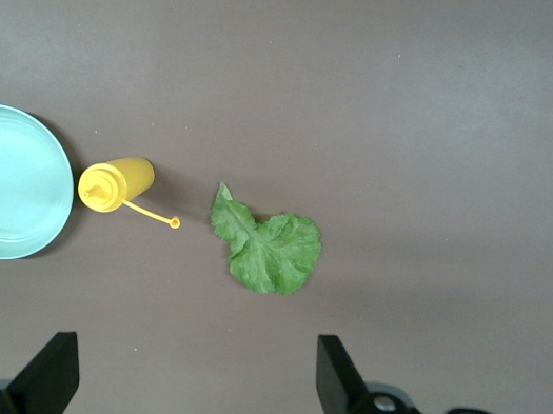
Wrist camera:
Query: As seen in this image, should the gripper go down or up to get clear of the yellow squeeze bottle?
Result: down
Query: Which way, left or right, should the yellow squeeze bottle be dragged across the image to reach the green lettuce leaf?
Result: right
Query: To bring the green lettuce leaf over to the yellow squeeze bottle, does the robot need to move it down or up in the image?
Result: up
Query: Suppose the gripper extends 40 centimeters forward. Do the fingertips end up beyond the point level with the yellow squeeze bottle? (yes/no)
Result: yes
